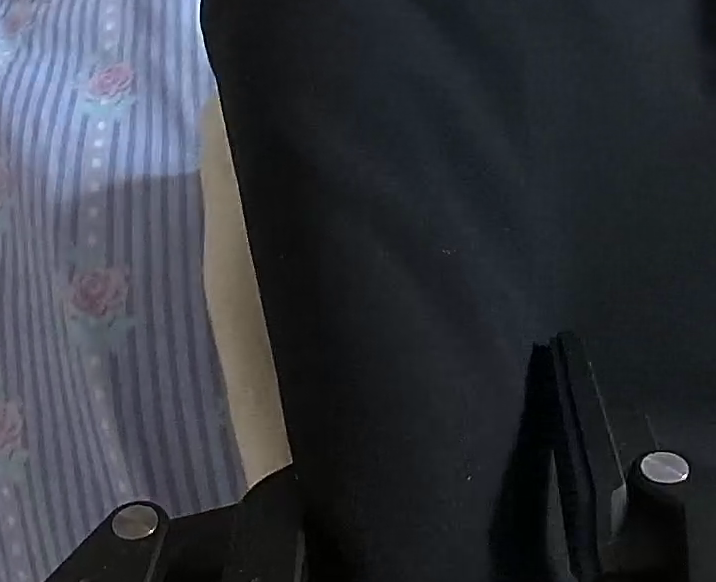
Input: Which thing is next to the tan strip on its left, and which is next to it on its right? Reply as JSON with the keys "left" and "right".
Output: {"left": "striped floral cloth", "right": "large black item"}
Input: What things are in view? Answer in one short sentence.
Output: A large black item, a striped cloth with roses, a strip of tan surface and parts of a black gripper are in view.
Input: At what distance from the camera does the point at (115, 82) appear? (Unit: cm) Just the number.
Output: 21.8
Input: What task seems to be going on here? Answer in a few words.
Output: Perhaps handling dark fabric; it's unclear.
